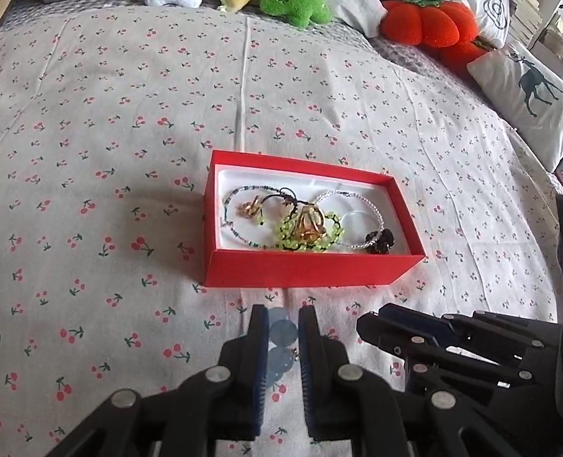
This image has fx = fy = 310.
true distance the surface at (x=182, y=152) to the surface at (x=428, y=135): 40 centimeters
the surface at (x=185, y=149) distance to camera: 29 centimeters
the surface at (x=310, y=339) or the surface at (x=361, y=251) in front: the surface at (x=310, y=339)
range to the surface at (x=428, y=135): 47 centimeters
greater camera distance (the surface at (x=171, y=90), the surface at (x=182, y=152)): the surface at (x=171, y=90)
the surface at (x=247, y=59) z-depth: 39 centimeters
the surface at (x=247, y=59) to the surface at (x=361, y=251) straight line: 31 centimeters
